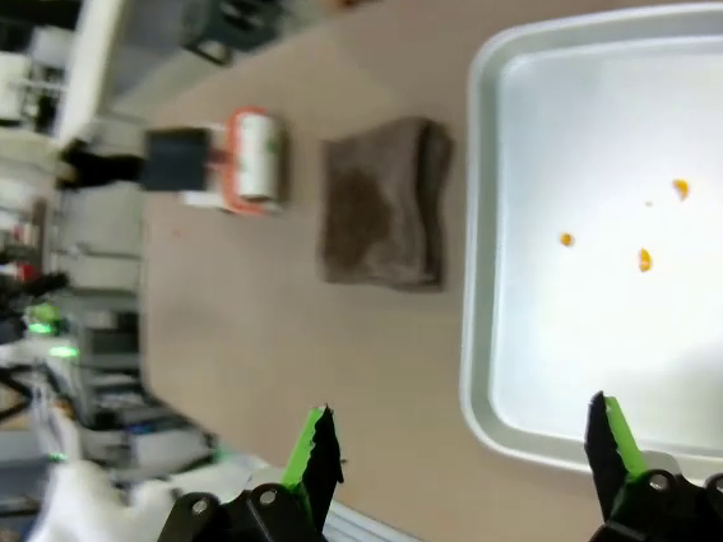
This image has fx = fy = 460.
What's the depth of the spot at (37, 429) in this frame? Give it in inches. 93.3 inches
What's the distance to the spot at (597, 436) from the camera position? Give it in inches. 4.3 inches
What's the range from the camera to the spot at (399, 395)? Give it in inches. 17.9 inches
